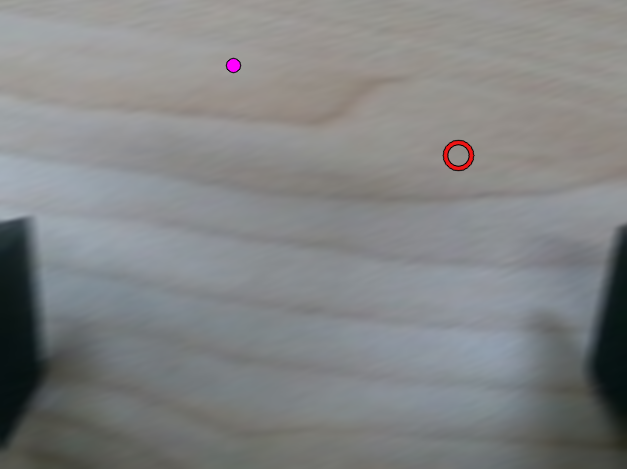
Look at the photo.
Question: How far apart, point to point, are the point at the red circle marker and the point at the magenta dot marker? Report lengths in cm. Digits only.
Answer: 5.7

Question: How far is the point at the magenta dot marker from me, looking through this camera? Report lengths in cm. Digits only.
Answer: 16.8

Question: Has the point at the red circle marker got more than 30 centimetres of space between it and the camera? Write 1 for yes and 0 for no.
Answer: 0

